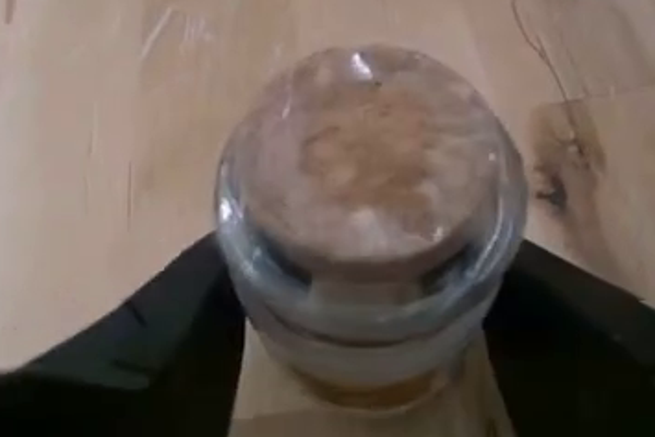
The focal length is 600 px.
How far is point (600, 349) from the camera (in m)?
0.07
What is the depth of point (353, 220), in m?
0.07
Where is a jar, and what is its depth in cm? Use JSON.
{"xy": [371, 198], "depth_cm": 7.0}
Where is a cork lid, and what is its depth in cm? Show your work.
Position in the image: (371, 135)
Opposite edges: (268, 240), (472, 87)
Span in the image = sqrt((472 - 268)**2 + (240 - 87)**2) = 255 px
True span ~ 3.3 cm
Distance = focal length * true span / span in the image = 600 * 3.3 / 255 = 7.8 cm
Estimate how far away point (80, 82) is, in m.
0.17
